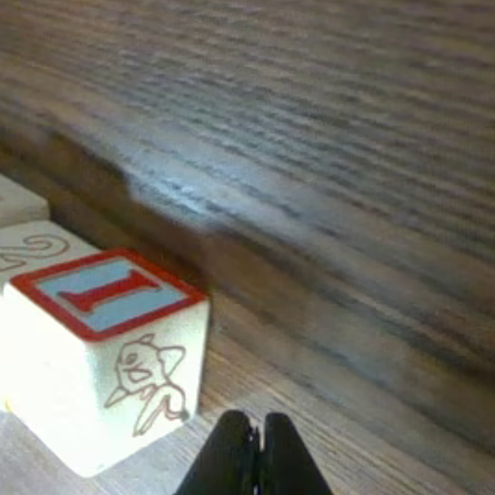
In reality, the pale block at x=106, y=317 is 3.9 centimetres wide.
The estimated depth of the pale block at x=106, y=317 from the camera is 11.2 centimetres.
